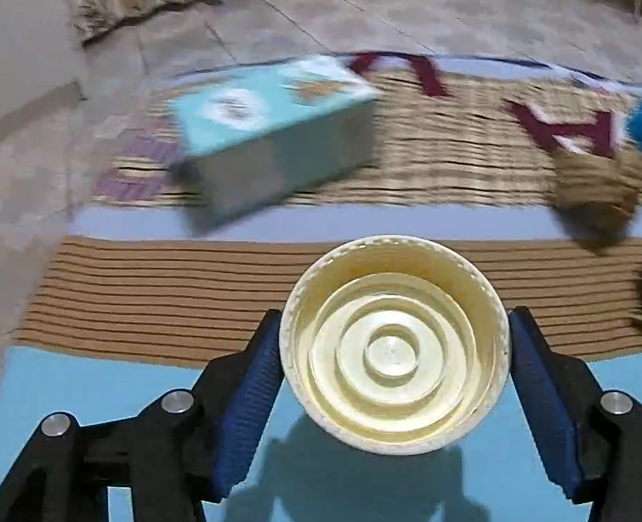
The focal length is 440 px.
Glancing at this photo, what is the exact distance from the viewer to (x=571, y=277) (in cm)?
19.6

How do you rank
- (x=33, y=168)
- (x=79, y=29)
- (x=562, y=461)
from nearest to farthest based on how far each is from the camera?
1. (x=562, y=461)
2. (x=33, y=168)
3. (x=79, y=29)

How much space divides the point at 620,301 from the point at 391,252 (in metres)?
0.14

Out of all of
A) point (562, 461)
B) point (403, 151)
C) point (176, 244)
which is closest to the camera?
point (562, 461)

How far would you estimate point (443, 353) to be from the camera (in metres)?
0.12

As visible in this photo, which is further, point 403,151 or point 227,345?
point 403,151

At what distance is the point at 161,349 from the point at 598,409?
178 mm

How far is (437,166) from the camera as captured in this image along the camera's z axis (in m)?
0.25

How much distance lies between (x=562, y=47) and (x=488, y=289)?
1745 millimetres

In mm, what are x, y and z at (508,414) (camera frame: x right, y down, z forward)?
(73, 64, 160)

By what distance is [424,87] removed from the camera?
30.8 cm

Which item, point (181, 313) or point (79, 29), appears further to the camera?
point (79, 29)

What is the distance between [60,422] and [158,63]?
1657 millimetres

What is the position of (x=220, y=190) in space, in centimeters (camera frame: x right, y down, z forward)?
(-5.3, -3.5, 22.3)

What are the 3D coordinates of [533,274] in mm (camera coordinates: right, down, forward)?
(104, 9, 200)

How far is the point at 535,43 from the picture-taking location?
1.40m

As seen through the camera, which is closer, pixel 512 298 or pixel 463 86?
pixel 512 298

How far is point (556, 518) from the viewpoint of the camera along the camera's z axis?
0.13 metres

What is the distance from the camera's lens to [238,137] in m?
0.21

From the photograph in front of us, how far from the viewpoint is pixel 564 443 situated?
63 mm

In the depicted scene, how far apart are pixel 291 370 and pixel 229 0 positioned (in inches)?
85.94

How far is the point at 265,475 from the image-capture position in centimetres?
15.6

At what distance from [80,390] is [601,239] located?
280mm
